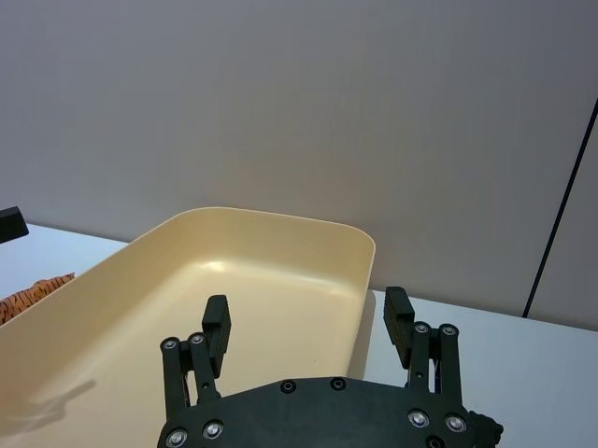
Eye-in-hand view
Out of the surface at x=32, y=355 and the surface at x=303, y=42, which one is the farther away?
surface at x=303, y=42

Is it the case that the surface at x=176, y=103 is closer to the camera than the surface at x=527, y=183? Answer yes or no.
no

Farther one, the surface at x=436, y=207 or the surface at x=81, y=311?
surface at x=436, y=207

